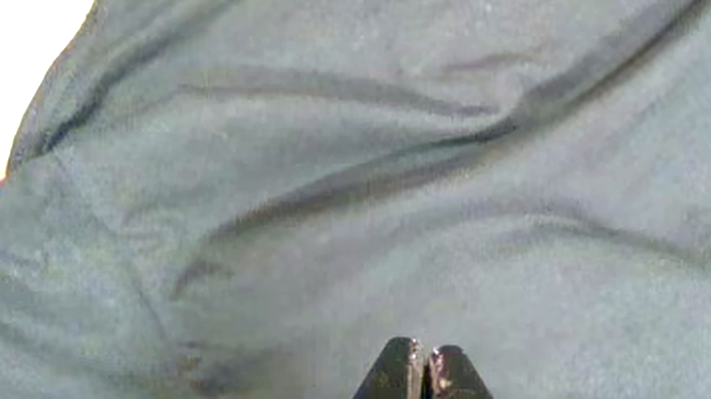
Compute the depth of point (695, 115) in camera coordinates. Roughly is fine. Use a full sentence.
The range from the camera to point (695, 115) is 30 centimetres.
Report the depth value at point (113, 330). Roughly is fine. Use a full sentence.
Point (113, 330) sits 27 centimetres from the camera.
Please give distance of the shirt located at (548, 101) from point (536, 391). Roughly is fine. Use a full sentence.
The estimated distance from point (536, 391) to the shirt located at (548, 101) is 13 centimetres.
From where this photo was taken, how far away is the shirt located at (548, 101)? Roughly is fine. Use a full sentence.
The scene depth at the shirt located at (548, 101) is 29 centimetres.
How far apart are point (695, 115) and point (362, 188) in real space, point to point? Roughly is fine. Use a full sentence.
Point (695, 115) and point (362, 188) are 17 centimetres apart.
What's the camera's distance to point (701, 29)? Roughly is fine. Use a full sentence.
The estimated depth of point (701, 29) from the camera is 30 centimetres.
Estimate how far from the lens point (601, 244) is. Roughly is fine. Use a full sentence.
The range from the camera to point (601, 244) is 29 centimetres.
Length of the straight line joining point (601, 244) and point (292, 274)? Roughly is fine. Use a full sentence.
The estimated distance from point (292, 274) to point (601, 244) is 14 centimetres.
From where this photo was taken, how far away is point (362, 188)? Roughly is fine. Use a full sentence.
Measured from the camera, point (362, 188) is 28 centimetres away.
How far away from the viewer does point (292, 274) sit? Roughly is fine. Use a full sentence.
Seen from the camera, point (292, 274) lies at a depth of 28 centimetres.
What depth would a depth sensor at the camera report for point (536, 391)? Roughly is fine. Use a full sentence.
Point (536, 391) has a depth from the camera of 28 centimetres.
